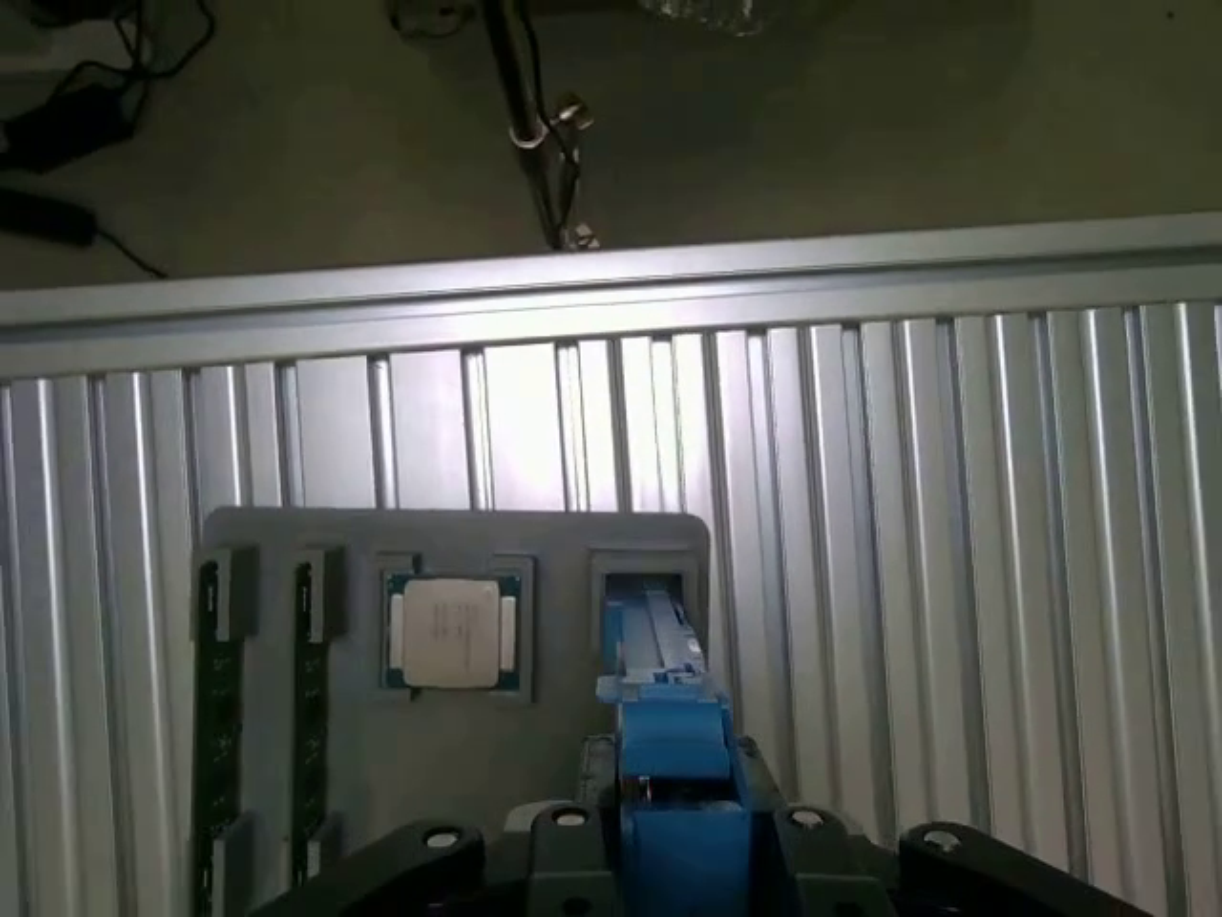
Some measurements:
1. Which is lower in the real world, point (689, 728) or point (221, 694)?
point (221, 694)
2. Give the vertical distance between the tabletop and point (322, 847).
roughly 2.7 cm
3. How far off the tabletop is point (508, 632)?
roughly 2.4 cm
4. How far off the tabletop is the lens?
roughly 31.3 cm
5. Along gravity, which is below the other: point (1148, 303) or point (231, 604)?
point (1148, 303)
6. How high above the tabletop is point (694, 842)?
roughly 21.1 cm
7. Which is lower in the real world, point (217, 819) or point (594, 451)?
point (594, 451)
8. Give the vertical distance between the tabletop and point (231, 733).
roughly 1.8 cm
